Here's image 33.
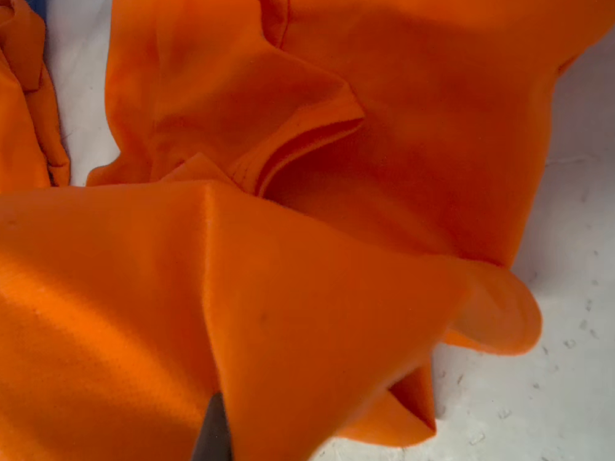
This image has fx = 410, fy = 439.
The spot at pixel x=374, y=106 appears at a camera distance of 6.2 inches.
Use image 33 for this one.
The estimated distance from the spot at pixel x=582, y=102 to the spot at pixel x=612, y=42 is 0.7 inches.
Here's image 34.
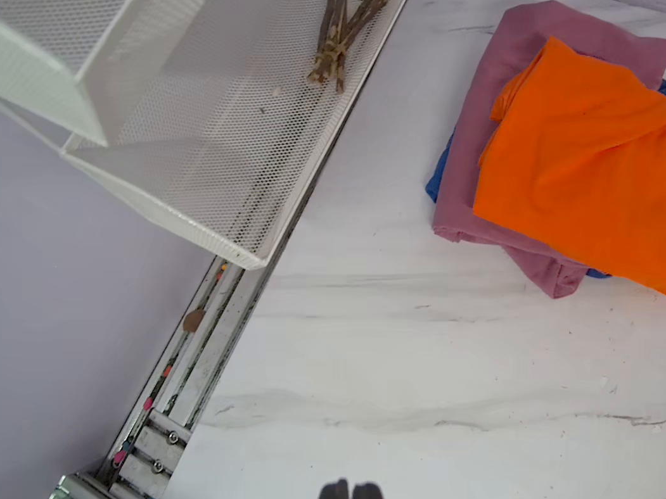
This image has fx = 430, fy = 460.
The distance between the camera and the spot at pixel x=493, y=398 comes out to 15.6 inches.
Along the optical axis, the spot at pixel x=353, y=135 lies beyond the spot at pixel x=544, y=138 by 5.5 inches.
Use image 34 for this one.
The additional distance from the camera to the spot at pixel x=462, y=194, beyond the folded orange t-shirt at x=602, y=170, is 2.2 inches.
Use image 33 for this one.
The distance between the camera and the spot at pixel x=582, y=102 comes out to 5.4 inches.
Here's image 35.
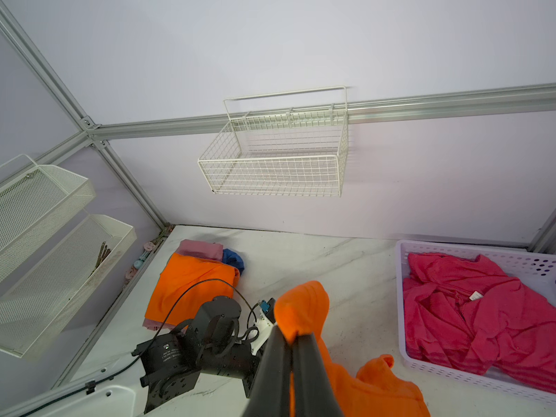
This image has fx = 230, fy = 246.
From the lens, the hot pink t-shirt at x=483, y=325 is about 17.4 inches away.
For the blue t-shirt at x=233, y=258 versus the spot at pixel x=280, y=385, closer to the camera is the spot at pixel x=280, y=385.
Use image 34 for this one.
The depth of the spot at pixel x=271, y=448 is 16.5 inches.
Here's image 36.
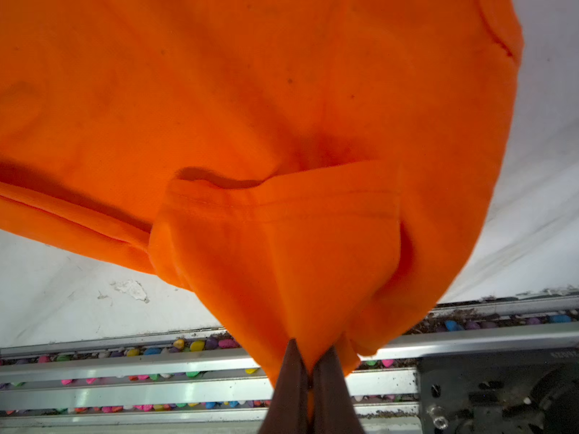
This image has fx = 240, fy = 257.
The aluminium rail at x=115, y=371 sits 9.0 inches from the camera.
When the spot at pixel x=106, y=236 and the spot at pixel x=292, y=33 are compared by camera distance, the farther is the spot at pixel x=106, y=236.
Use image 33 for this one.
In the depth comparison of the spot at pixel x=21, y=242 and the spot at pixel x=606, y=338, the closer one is the spot at pixel x=21, y=242.
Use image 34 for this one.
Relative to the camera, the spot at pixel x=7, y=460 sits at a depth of 14.4 inches.
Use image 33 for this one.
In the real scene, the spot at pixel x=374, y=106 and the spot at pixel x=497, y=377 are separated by 3.9 inches, point to point.
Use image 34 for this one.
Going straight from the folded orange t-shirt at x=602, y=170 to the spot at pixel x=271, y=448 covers 15.4 inches.
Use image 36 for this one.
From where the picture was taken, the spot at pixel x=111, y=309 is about 8.0 inches away.
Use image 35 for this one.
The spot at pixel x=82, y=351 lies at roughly 27.6 inches from the camera.
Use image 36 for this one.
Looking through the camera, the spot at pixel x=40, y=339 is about 8.9 inches away.
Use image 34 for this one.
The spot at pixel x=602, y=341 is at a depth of 15.6 inches.
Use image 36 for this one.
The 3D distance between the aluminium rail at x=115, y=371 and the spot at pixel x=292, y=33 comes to 11.1 inches.
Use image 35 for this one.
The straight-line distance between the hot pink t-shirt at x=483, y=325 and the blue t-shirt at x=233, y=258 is 24.5 inches.
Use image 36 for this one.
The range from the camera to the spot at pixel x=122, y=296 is 7.8 inches.
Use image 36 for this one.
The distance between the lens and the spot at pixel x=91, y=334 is 8.4 inches.
